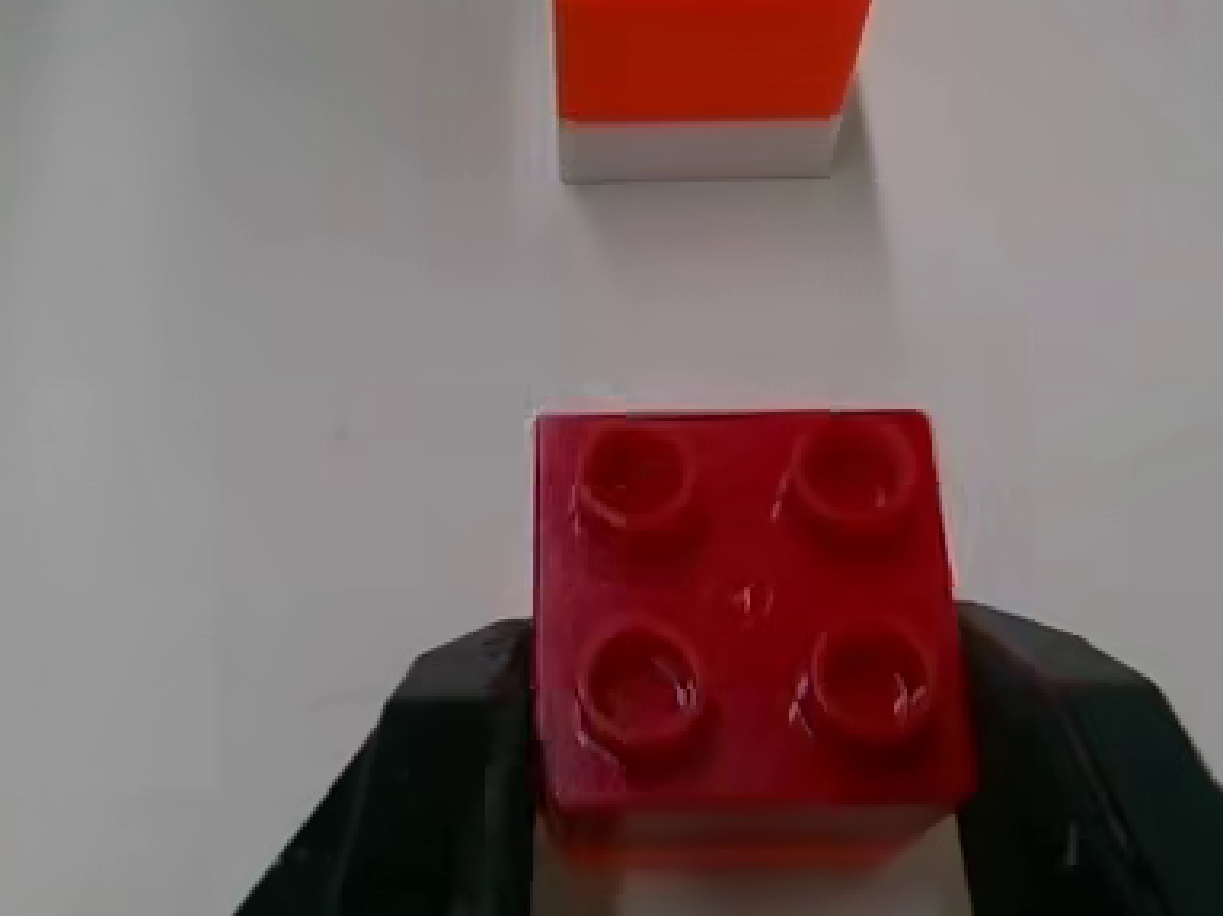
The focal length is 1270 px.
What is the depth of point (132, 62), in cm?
15.1
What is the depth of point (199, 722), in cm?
11.8
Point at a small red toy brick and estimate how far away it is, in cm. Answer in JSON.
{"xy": [748, 678], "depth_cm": 8.6}
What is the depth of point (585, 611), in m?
0.09
